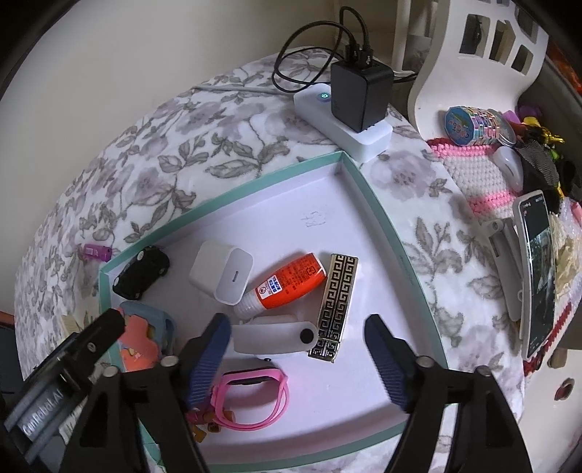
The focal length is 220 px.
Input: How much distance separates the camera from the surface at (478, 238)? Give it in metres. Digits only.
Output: 0.170
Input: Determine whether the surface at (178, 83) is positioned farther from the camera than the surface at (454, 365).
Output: Yes
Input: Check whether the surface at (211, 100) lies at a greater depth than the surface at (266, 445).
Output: Yes
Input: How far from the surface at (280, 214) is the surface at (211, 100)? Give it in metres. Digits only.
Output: 0.249
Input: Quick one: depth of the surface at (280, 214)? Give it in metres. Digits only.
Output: 0.199
